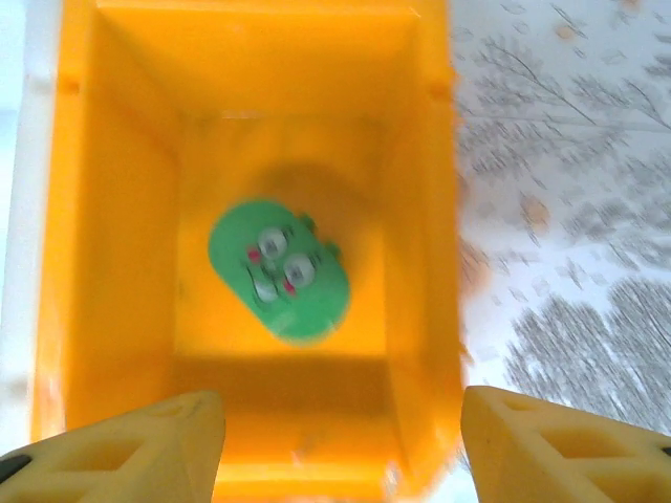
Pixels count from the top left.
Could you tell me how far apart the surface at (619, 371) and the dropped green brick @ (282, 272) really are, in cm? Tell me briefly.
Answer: About 16.9 cm, straight-line.
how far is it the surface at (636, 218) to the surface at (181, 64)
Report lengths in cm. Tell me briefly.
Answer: Roughly 22.2 cm in a straight line.
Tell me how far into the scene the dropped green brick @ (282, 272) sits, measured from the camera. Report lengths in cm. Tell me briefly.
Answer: About 15.8 cm.
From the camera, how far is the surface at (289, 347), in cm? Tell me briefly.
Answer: Its depth is about 18.9 cm.
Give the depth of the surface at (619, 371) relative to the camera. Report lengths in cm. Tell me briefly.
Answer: The camera is 19.5 cm from the surface at (619, 371).
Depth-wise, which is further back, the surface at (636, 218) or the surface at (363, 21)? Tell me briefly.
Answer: the surface at (636, 218)
